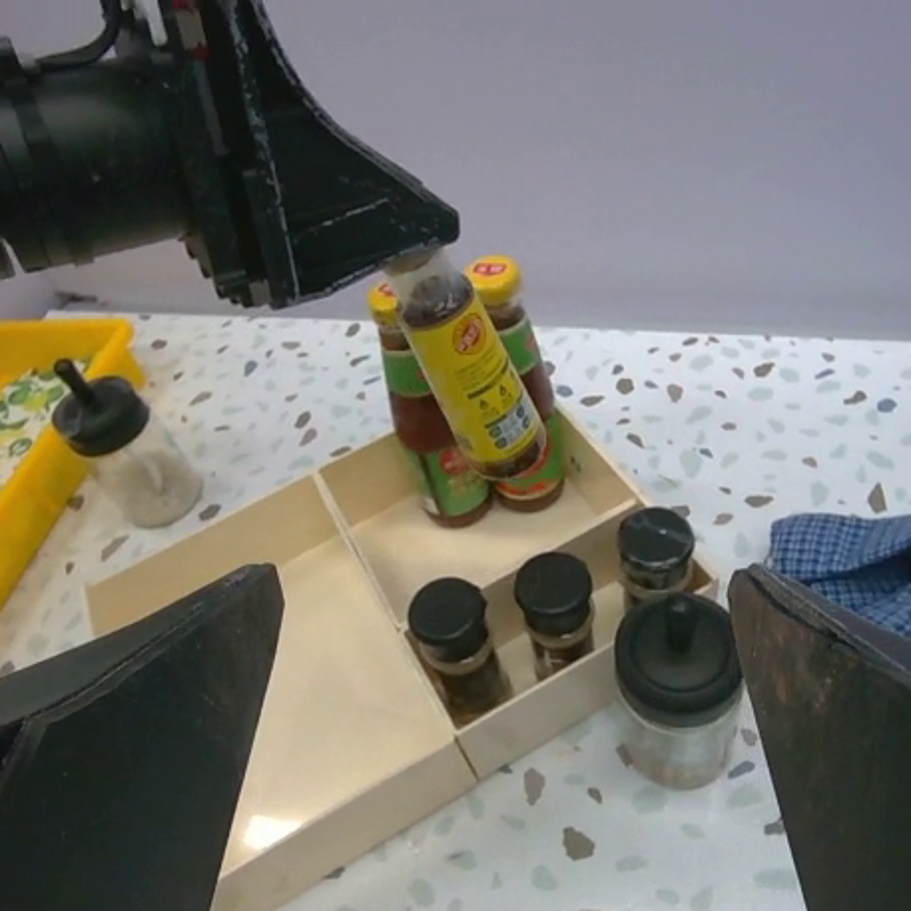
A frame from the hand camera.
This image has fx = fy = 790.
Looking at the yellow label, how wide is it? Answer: In reality, the yellow label is 3.8 centimeters wide.
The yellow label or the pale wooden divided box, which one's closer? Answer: Between the pale wooden divided box and the yellow label, the one closer to the camera is the yellow label.
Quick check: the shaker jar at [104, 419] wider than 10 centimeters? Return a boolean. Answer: false
